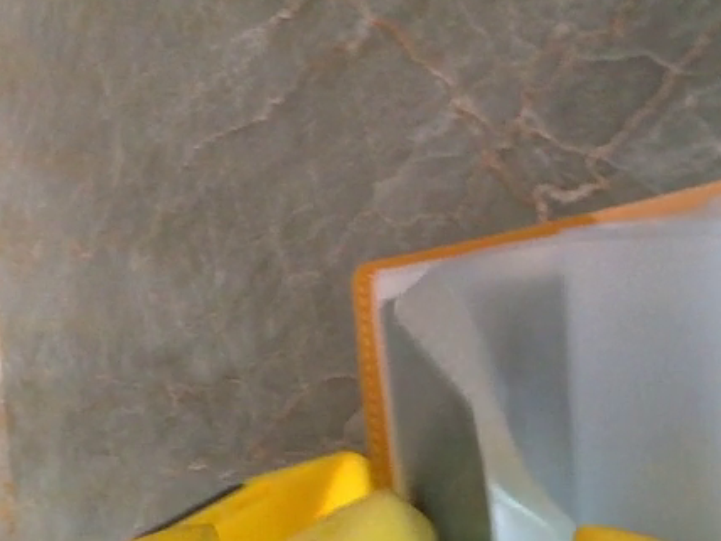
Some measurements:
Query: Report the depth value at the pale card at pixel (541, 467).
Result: 4 inches.
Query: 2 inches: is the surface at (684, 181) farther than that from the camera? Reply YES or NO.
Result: YES.
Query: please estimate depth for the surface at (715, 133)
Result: 4 inches.
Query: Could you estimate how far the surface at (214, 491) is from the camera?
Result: 9 inches.
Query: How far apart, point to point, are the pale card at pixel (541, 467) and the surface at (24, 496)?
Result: 16 inches.
